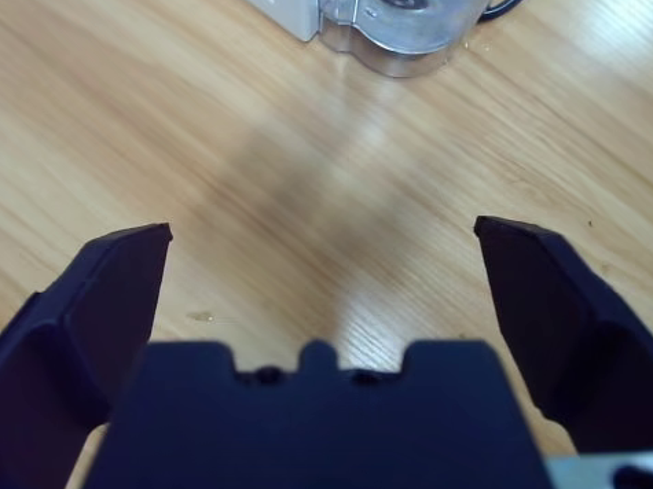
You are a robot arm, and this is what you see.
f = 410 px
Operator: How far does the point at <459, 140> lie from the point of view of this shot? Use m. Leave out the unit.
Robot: 0.223
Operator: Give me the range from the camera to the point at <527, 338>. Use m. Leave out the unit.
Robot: 0.097
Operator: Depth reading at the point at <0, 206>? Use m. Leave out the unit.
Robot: 0.218
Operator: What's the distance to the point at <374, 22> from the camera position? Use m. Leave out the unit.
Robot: 0.187
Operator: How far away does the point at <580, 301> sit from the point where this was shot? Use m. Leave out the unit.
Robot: 0.079
